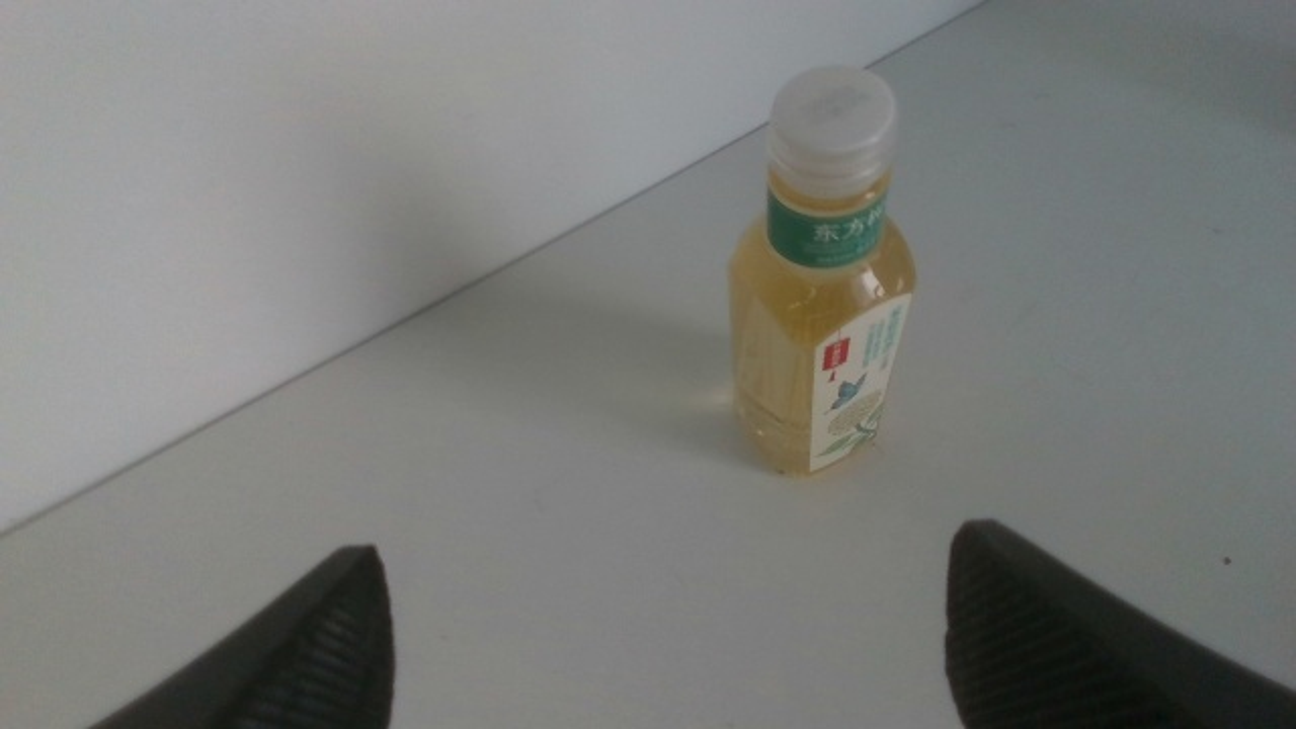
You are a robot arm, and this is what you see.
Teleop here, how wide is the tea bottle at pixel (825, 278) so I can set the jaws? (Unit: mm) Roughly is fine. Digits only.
69
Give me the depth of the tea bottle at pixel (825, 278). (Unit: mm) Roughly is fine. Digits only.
325
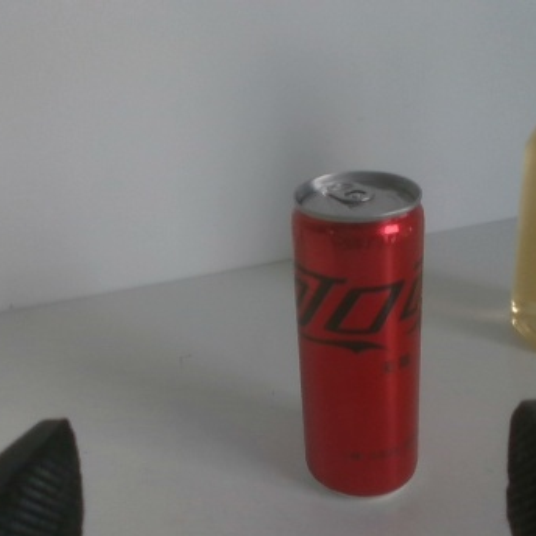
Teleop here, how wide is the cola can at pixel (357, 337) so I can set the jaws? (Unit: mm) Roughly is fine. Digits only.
53
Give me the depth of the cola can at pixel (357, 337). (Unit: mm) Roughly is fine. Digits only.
295
